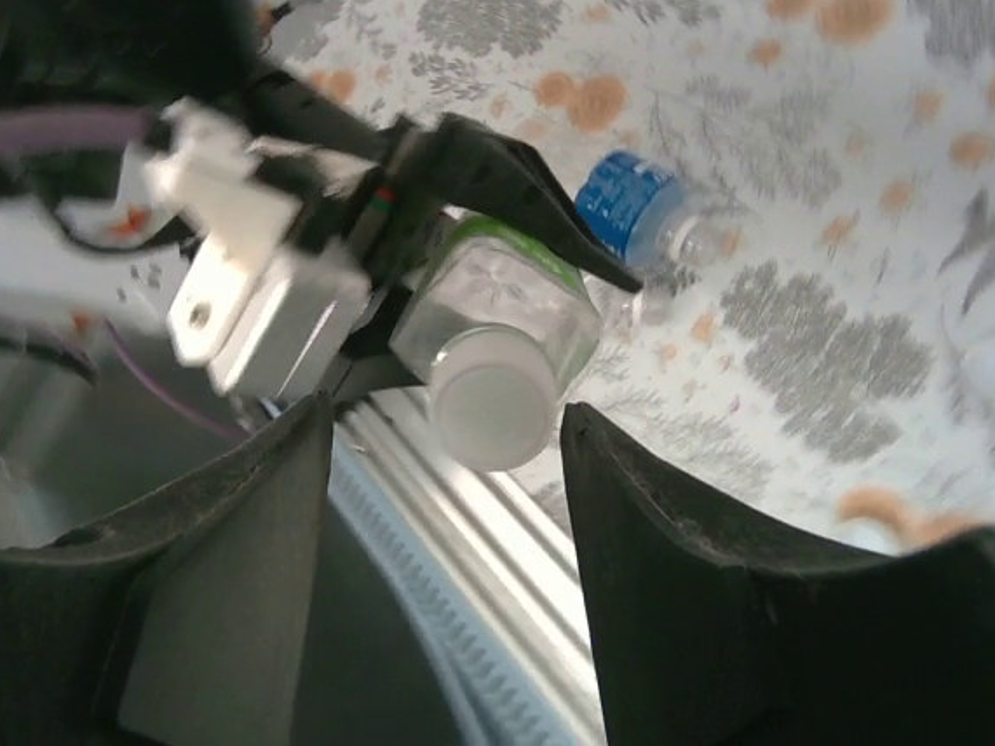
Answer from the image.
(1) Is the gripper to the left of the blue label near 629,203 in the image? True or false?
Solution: true
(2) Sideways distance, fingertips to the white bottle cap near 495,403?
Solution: Maybe 12 mm to the right.
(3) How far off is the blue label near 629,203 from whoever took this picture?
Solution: Roughly 423 mm from the viewpoint.
